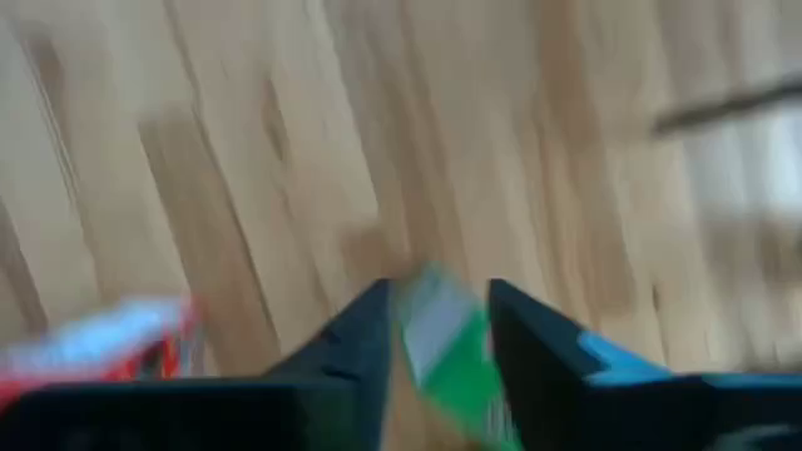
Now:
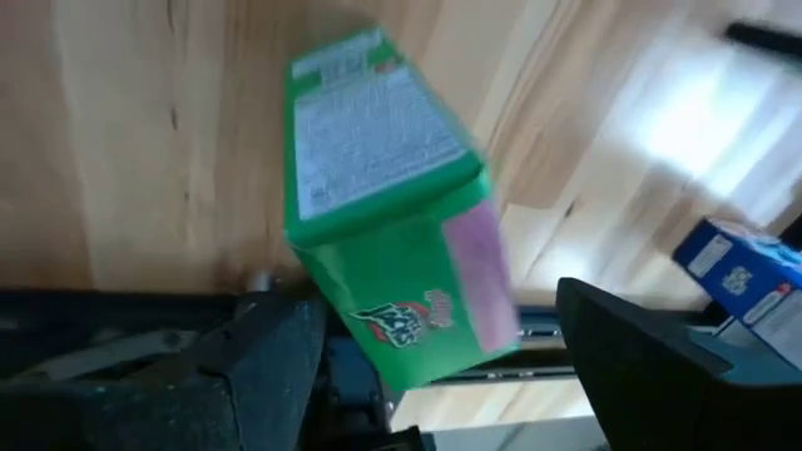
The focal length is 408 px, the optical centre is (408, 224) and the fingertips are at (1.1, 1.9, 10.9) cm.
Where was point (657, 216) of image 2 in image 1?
[747, 261]
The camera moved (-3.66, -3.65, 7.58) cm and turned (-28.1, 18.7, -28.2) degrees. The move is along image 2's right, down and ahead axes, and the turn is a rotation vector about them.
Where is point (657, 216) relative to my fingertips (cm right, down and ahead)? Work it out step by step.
Same point in image 1: (747, 261)
Lens distortion: small
Without the rotation = (747, 261) rotated by (28.1, -18.7, 28.2) degrees = (565, 176)
Disparity in x = 565 - 657 = -92 px
Pixels from centre = 565 - 408 = 157 px
Depth = (focal length * move right - pixels from centre * move ahead) / disparity = (408 * (-3.66) - 157 * 7.58) / (-92) = (-1493.28 - 1190.06) / (-92) = -2683.34 / (-92) = 29.2 cm
Right of the camera = (x - centre x) * depth / focal length = (657 - 408) * 29.2 / 408 = 17.8 cm
Down from the camera = (y - centre y) * depth / focal length = (216 - 224) * 29.2 / 408 = -0.6 cm
Offset = (right, down, depth) - fingertips = (17.8, -0.6, 29.2) - (1.1, 1.9, 10.9) = (16.7, -2.5, 18.3) cm
Would closing now pinch that exact spot? no
